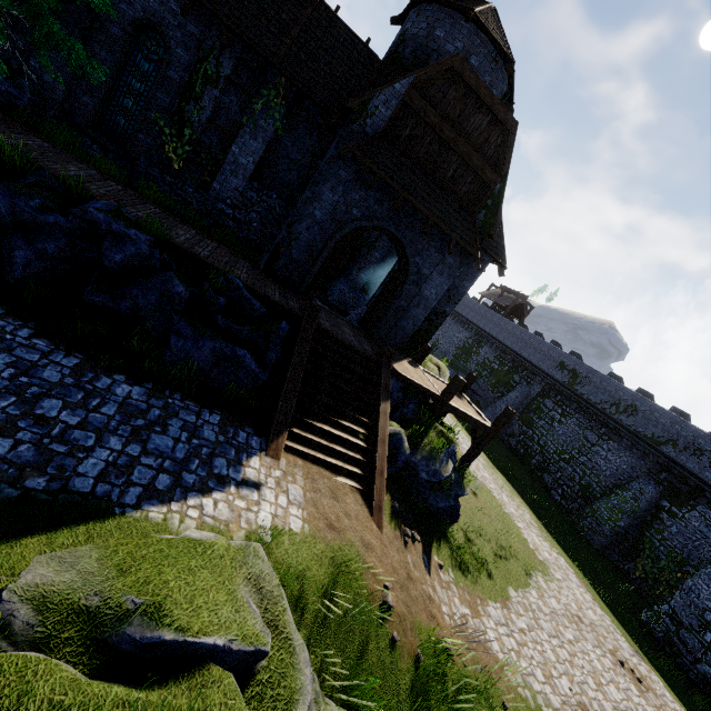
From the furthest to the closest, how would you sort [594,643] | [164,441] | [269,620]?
[594,643] → [164,441] → [269,620]

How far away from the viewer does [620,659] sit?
523 inches

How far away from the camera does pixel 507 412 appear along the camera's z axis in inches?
558

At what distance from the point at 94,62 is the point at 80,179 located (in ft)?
14.2

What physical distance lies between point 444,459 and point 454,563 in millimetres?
3719

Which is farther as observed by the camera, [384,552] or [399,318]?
[399,318]

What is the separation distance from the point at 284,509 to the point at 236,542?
156 cm

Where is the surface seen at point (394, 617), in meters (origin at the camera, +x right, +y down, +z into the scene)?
(0.80, 5.31, 7.21)

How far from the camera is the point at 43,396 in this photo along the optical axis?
18.4ft

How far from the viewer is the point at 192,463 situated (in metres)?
6.25

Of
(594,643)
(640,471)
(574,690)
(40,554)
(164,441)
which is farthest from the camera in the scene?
(640,471)

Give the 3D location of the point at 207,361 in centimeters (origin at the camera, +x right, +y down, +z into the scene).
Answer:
(-340, 14, 815)

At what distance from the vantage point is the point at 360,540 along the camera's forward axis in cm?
765

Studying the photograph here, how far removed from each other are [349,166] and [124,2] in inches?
335

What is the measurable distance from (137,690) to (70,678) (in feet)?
1.86

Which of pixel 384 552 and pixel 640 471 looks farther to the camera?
pixel 640 471

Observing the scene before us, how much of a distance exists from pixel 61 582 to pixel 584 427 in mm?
34455

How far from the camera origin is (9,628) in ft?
10.7

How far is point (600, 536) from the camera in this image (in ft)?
78.7

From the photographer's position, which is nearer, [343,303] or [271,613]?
[271,613]

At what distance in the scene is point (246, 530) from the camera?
19.0 feet

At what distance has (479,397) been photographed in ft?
126

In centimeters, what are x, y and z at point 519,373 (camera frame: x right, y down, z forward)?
(1741, 195, 3778)
